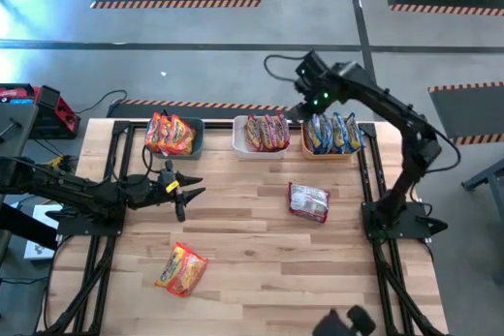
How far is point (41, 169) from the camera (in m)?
0.717
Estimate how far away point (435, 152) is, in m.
0.695
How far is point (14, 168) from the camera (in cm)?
71.4
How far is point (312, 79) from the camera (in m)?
0.785
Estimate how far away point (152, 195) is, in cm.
85.1
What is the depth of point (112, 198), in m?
0.827
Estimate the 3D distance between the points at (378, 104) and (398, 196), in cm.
29.8
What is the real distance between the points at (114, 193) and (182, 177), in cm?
18.8
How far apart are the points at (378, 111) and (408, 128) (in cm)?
7.5
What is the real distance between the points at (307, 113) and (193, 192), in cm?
39.7
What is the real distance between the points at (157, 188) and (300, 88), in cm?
48.3
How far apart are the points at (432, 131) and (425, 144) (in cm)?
3.3
